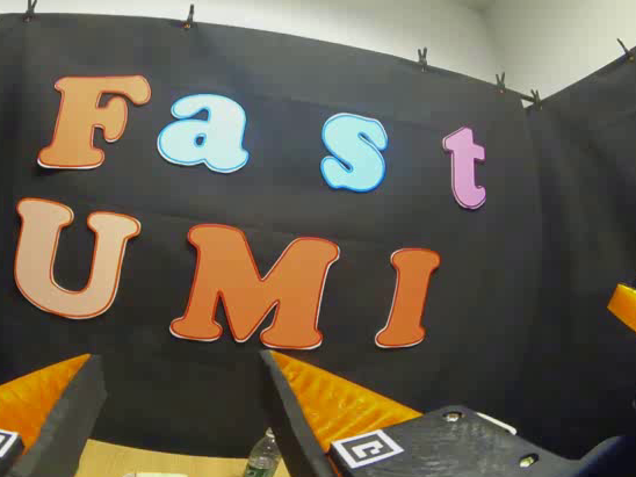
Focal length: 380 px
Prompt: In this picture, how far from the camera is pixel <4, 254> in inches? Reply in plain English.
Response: In camera coordinates, pixel <4, 254> has a depth of 21.4 in.

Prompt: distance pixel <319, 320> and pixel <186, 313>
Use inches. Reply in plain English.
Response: The direct distance between pixel <319, 320> and pixel <186, 313> works out to 10.1 in.

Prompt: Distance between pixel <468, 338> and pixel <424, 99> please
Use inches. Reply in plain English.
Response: Pixel <468, 338> and pixel <424, 99> sit about 25.9 in from each other.

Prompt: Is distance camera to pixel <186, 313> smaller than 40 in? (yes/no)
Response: yes

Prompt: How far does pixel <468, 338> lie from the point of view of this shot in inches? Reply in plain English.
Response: The camera is separated from pixel <468, 338> by 32.7 in.

